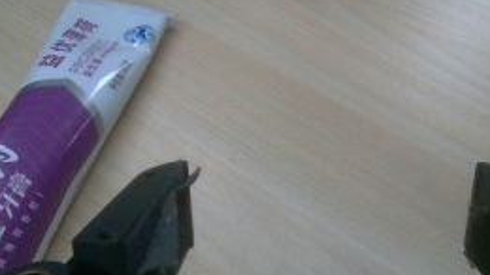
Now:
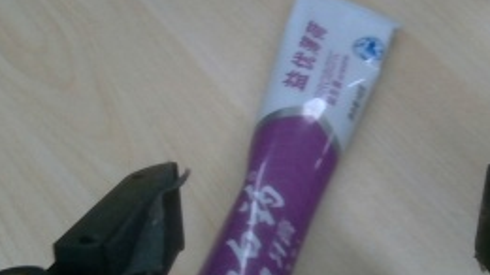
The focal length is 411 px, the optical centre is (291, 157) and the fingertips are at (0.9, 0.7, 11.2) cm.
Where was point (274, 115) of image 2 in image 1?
[26, 88]
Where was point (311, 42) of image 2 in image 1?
[77, 33]
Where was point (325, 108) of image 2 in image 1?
[79, 79]
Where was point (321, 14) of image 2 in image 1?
[92, 13]
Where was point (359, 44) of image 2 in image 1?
[130, 32]
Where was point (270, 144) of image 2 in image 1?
[16, 109]
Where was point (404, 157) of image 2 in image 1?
[184, 121]
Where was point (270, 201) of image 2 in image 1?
[1, 157]
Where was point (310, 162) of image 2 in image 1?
[55, 123]
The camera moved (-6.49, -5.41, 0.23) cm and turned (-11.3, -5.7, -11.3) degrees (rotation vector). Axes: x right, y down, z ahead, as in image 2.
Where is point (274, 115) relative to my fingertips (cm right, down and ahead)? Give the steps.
In image 1: (26, 88)
Lens distortion: small
Corrected for the turn = (26, 88) rotated by (11.3, 5.7, 11.3) degrees = (92, -41)
Disparity in x = 92 - 274 = -182 px
Pixels from centre = 92 - 291 = -199 px
Depth = (focal length · move right - pixels from centre · move ahead) / disparity = (411 · (-6.49) - (-199) · 0.23) / (-182) = (-2667.39 - (-45.77)) / (-182) = -2621.62 / (-182) = 14.4 cm
Right of the camera = (x - centre x) · depth / focal length = (274 - 291) · 14.4 / 411 = -0.6 cm
Down from the camera = (y - centre y) · depth / focal length = (115 - 157) · 14.4 / 411 = -1.5 cm
Offset = (right, down, depth) - fingertips = (-0.6, -1.5, 14.4) - (0.9, 0.7, 11.2) = (-1.5, -2.2, 3.2) cm
Between the fingers? no
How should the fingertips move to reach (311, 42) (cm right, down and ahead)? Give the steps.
In image 1: (77, 33)
Lens distortion: small
Corrected for the turn = (77, 33) rotated by (11.3, 5.7, 11.3) degrees = (147, -93)
Disparity in x = 147 - 311 = -164 px
Pixels from centre = 147 - 291 = -144 px
Depth = (focal length · move right - pixels from centre · move ahead) / disparity = (411 · (-6.49) - (-144) · 0.23) / (-164) = (-2667.39 - (-33.12)) / (-164) = -2634.27 / (-164) = 16.1 cm
Right of the camera = (x - centre x) · depth / focal length = (311 - 291) · 16.1 / 411 = 0.8 cm
Down from the camera = (y - centre y) · depth / focal length = (42 - 157) · 16.1 / 411 = -4.5 cm
Offset = (right, down, depth) - fingertips = (0.8, -4.5, 16.1) - (0.9, 0.7, 11.2) = (-0.1, -5.2, 4.9) cm
Between the fingers? no
